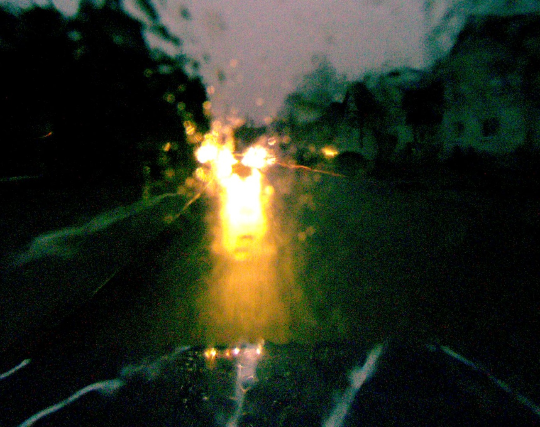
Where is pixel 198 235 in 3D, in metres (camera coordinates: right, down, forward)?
(-1.45, 0.42, 7.66)

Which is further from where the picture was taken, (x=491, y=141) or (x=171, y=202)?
(x=491, y=141)

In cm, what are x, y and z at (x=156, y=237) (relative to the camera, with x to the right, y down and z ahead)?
(-226, 46, 750)

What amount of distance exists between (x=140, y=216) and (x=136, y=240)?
2173mm

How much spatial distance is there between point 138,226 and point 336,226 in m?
4.38

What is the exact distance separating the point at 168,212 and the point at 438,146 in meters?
29.9

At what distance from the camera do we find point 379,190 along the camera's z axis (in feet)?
55.0

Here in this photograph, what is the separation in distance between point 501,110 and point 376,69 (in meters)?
7.85

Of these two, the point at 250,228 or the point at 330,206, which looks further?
the point at 330,206

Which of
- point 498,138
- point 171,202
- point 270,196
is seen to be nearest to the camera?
point 171,202

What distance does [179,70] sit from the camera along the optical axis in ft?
66.3

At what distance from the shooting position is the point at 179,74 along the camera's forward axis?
20.6 metres

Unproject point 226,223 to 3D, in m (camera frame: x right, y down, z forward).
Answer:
(-1.01, 0.22, 8.77)

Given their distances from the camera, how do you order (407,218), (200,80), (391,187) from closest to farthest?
(407,218) → (391,187) → (200,80)

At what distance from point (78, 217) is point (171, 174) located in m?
11.6

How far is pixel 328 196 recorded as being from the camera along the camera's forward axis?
14.3 meters

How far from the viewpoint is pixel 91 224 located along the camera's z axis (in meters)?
8.25

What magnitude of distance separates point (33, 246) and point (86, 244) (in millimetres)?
829

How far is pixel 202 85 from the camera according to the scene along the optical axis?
2089 centimetres

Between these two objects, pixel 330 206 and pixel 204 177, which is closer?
pixel 330 206

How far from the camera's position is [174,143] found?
22.1m

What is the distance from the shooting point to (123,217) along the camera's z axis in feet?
29.4

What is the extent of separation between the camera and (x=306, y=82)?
1670 inches
